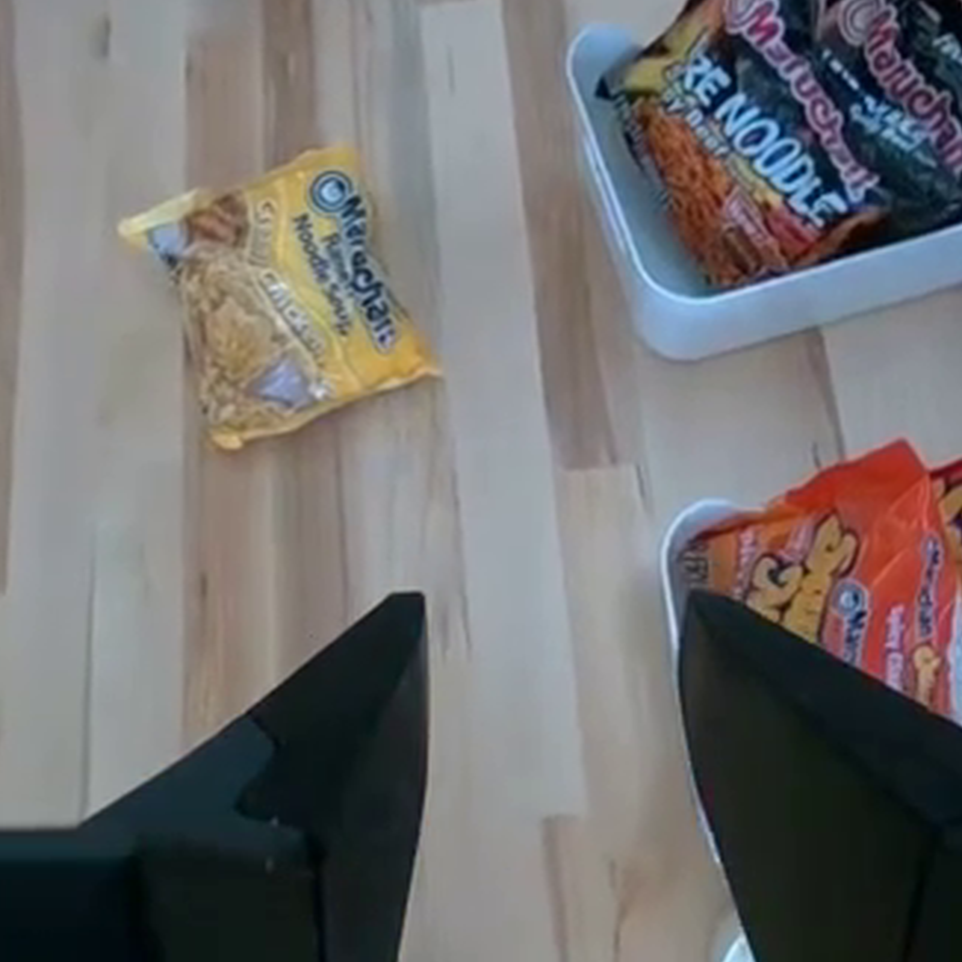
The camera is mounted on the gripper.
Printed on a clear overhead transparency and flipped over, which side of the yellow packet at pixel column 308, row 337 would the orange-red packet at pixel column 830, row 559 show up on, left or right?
left
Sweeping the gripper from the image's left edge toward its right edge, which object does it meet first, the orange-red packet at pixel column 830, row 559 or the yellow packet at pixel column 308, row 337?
the yellow packet
